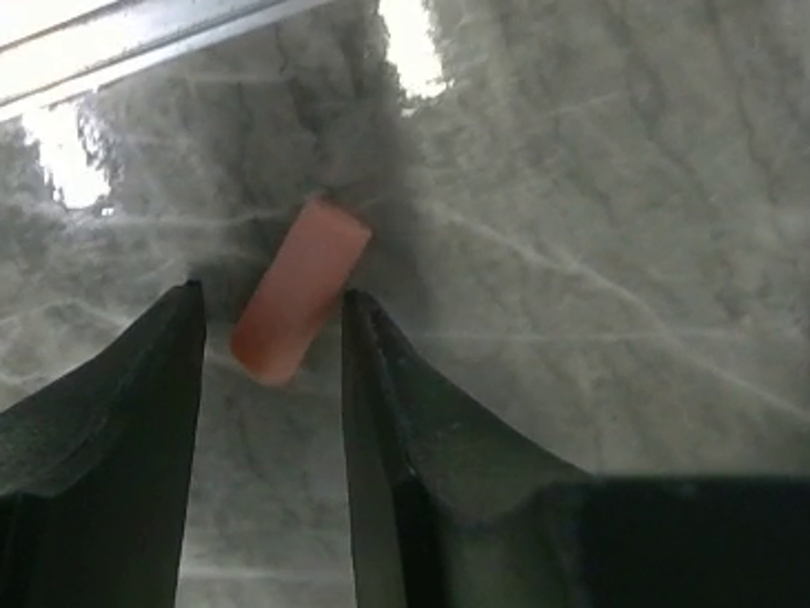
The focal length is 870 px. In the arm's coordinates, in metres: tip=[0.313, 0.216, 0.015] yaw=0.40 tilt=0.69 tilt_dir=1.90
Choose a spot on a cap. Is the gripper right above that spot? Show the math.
Cap: at (307, 278)
Going straight down, the gripper lands at: (273, 308)
Gap right in the image ~ 0.005 m
Gap up in the image ~ 0.007 m
Image right, in the arm's axes = (cos(yaw), sin(yaw)) = (cos(0.40), sin(0.40)) = (0.921, 0.389)
Image up, in the arm's axes = (-sin(yaw), cos(yaw)) = (-0.389, 0.921)
Move = gap right * image right + gap up * image up = 0.005 * (0.921, 0.389) + 0.007 * (-0.389, 0.921) = (0.002, 0.008) m
New position = tip + move = (0.313, 0.216) + (0.002, 0.008) = (0.315, 0.224) m
Length of the move = sqrt(0.002**2 + 0.008**2) = 0.008 m
Lined up (within 0.02 m)? 0.008 < 0.02, so yes
